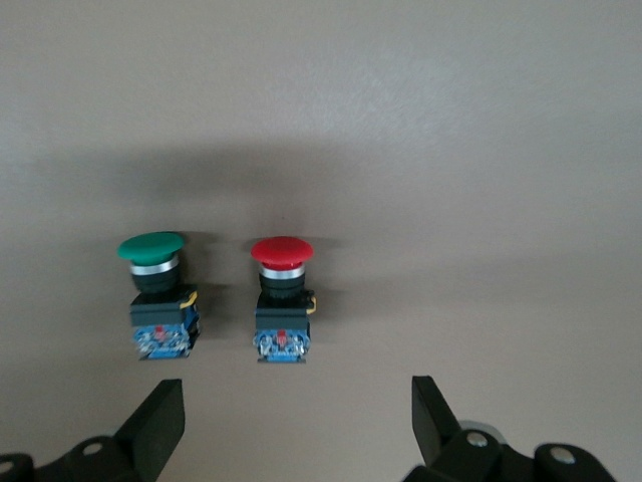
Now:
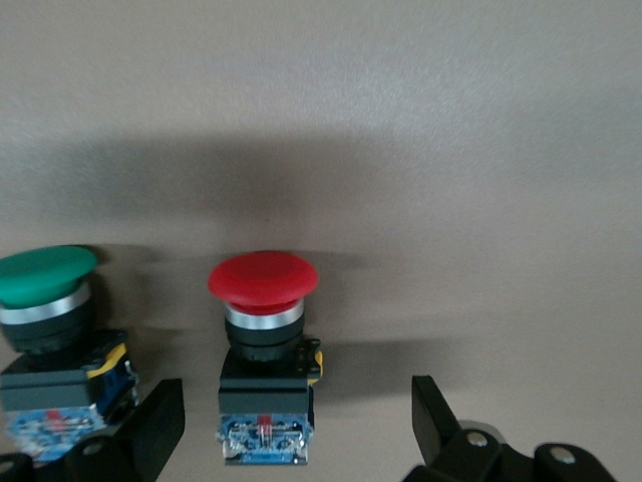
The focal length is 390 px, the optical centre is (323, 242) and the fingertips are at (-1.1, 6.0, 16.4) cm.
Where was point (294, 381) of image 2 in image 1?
[299, 310]
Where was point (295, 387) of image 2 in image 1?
[299, 314]
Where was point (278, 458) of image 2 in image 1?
[288, 358]
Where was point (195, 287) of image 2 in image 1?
[238, 258]
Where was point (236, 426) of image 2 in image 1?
[264, 338]
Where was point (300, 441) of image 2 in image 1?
[301, 348]
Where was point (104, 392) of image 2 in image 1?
[186, 319]
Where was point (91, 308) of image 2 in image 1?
[179, 269]
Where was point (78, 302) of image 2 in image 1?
[173, 265]
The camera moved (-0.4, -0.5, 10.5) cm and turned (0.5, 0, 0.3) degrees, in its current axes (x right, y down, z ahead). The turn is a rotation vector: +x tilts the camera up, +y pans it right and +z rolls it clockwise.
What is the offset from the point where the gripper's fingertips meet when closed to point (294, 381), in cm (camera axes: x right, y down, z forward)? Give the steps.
Match in image 1: (299, 310)
Lens distortion: small
Without the rotation = (299, 310) rotated by (-0.5, 0, -0.3) degrees = (299, 314)
Shift in y = 314 - 381 = -67 px
Pixels from centre = 314 - 242 = 72 px
Depth = (focal length * move down - pixels from centre * move ahead) / shift = (390 * (-0.5) - 72 * 10.5) / (-67) = (-195 - 756) / (-67) = -951 / (-67) = 14.2 cm
Right of the camera = (x - centre x) * depth / focal length = (294 - 323) * 14.2 / 390 = -1.1 cm
Down from the camera = (y - centre y) * depth / focal length = (381 - 242) * 14.2 / 390 = 5.1 cm
Offset = (right, down, depth) - fingertips = (-1.1, 5.1, 14.2) - (-1.1, 6.0, 16.4) = (0.0, -0.9, -2.2) cm
Between the fingers? maybe
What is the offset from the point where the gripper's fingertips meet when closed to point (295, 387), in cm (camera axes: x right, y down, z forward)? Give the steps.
Match in image 1: (299, 314)
Lens distortion: small
Without the rotation = (299, 314) rotated by (-0.5, 0, -0.3) degrees = (299, 318)
Shift in y = 318 - 387 = -69 px
Pixels from centre = 318 - 242 = 76 px
Depth = (focal length * move down - pixels from centre * move ahead) / shift = (390 * (-0.5) - 76 * 10.5) / (-69) = (-195 - 798) / (-69) = -993 / (-69) = 14.4 cm
Right of the camera = (x - centre x) * depth / focal length = (295 - 323) * 14.4 / 390 = -1.0 cm
Down from the camera = (y - centre y) * depth / focal length = (387 - 242) * 14.4 / 390 = 5.4 cm
Offset = (right, down, depth) - fingertips = (-1.0, 5.4, 14.4) - (-1.1, 6.0, 16.4) = (0.1, -0.6, -2.0) cm
Between the fingers? yes
